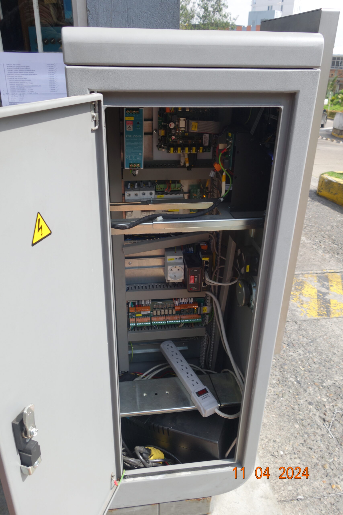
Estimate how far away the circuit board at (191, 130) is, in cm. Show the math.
Endpoints: (153, 130), (221, 130)
Real size ≈ 15.7 cm
Size in the image = 221 - 153 = 68 px
Focal length ≈ 400 px
Depth = focal length * real size / size in the image = 400 * 15.7 / 68 = 92.4 cm
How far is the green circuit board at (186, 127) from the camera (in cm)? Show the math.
Endpoints: (154, 130), (219, 130)
Real size ≈ 15.2 cm
Size in the image = 219 - 154 = 65 px
Depth = focal length * real size / size in the image = 400 * 15.2 / 65 = 93.5 cm
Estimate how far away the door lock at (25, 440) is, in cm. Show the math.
Endpoints: (22, 411), (31, 474)
Real size ≈ 9.1 cm
Size in the image = sqrt((31 - 22)^2 + (474 - 411)^2) = 64 px
Depth = focal length * real size / size in the image = 400 * 9.1 / 64 = 56.9 cm
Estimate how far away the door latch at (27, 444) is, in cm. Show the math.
Endpoints: (22, 410), (31, 474)
Real size ≈ 9.2 cm
Size in the image = sqrt((31 - 22)^2 + (474 - 410)^2) = 65 px
Depth = focal length * real size / size in the image = 400 * 9.2 / 65 = 56.6 cm
